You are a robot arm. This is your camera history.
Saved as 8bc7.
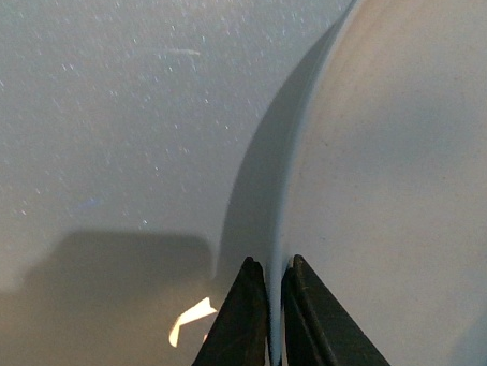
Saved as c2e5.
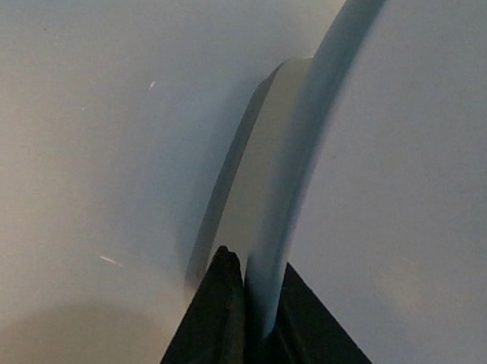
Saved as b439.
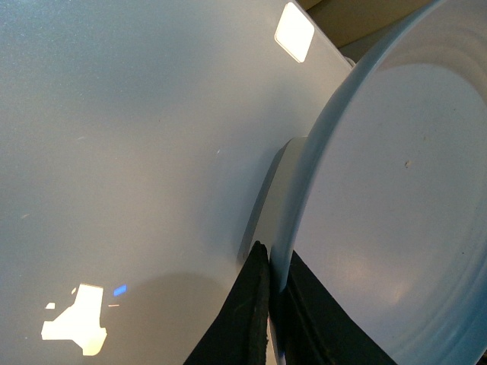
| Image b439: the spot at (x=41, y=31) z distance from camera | 30.4 centimetres |
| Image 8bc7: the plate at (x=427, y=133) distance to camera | 11.2 centimetres |
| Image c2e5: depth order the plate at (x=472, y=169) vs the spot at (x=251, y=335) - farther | the plate at (x=472, y=169) |
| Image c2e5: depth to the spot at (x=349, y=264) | 13.0 centimetres |
